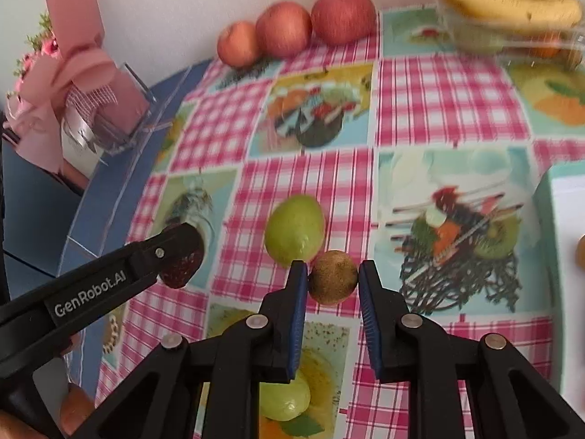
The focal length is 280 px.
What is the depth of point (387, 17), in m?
0.307
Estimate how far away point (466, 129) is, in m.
0.187
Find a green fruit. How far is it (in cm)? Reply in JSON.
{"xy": [295, 229], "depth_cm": 16.7}
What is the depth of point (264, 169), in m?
0.239
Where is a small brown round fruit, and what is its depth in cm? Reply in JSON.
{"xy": [333, 277], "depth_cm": 12.0}
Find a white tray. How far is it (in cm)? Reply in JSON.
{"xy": [547, 203], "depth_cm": 12.5}
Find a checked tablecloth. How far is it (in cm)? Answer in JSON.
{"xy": [449, 98], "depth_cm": 20.4}
